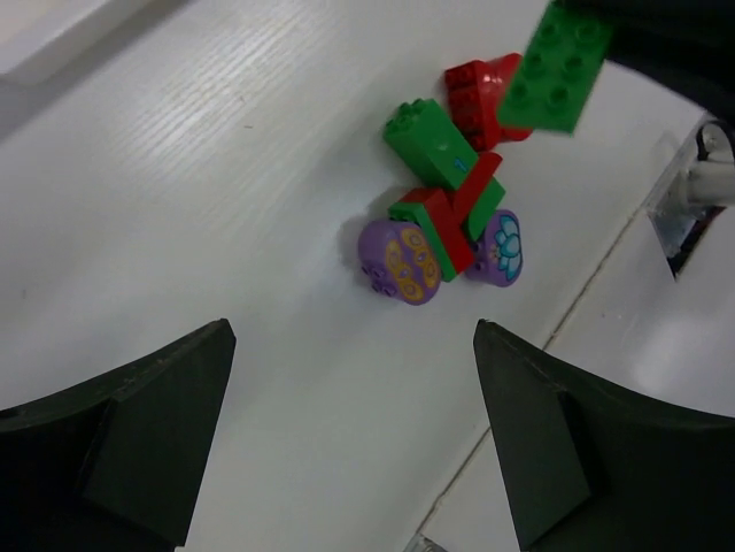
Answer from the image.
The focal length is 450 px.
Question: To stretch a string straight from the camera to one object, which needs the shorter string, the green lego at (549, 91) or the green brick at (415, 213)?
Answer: the green lego

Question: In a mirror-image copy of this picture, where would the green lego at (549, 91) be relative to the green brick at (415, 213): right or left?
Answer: left

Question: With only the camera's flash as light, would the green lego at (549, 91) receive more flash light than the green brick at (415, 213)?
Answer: yes

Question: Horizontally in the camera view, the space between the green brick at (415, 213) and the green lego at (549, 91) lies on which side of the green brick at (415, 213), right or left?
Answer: right

